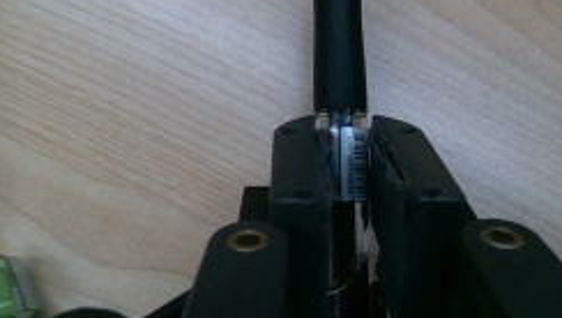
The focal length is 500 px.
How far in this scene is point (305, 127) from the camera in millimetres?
97

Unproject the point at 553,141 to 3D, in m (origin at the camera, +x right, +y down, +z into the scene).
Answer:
(0.072, -0.005, 0.129)

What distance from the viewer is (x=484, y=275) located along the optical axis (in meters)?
0.06

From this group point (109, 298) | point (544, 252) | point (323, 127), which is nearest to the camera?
point (544, 252)

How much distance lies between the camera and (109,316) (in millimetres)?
61

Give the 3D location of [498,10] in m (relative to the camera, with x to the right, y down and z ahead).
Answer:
(0.063, -0.043, 0.138)

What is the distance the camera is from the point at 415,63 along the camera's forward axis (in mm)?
134

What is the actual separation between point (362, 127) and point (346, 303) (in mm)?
32

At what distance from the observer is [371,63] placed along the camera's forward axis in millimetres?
134

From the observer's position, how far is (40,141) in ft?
0.42

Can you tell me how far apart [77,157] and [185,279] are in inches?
1.60

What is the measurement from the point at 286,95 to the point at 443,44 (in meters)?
0.05

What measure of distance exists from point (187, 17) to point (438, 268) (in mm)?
96

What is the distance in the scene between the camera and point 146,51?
134 mm

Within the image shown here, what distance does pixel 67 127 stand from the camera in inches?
5.06

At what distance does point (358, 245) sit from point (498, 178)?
2.11 inches

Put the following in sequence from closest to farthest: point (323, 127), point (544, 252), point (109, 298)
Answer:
point (544, 252) → point (323, 127) → point (109, 298)

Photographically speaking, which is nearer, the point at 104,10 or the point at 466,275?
the point at 466,275

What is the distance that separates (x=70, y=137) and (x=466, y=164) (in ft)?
0.33

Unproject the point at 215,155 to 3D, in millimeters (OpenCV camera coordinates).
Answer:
(-16, -1, 127)

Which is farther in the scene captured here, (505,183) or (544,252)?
(505,183)

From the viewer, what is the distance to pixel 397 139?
90 mm
